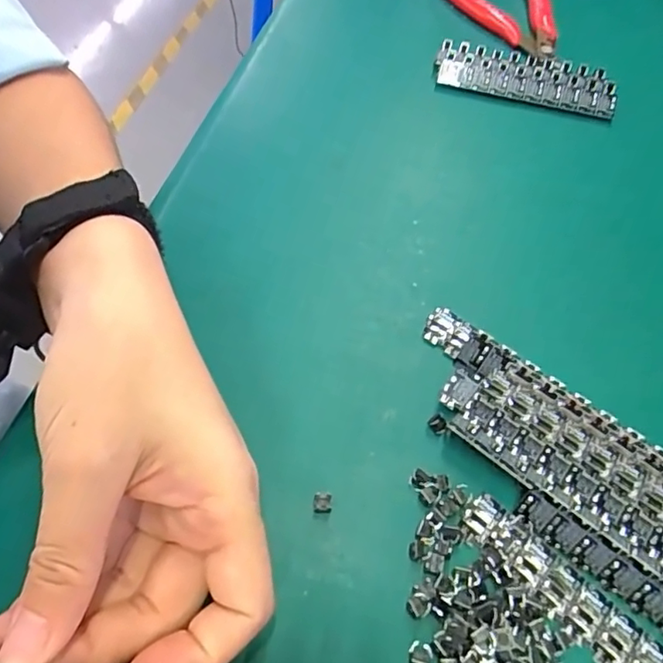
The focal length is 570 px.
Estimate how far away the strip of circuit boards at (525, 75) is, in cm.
35.9
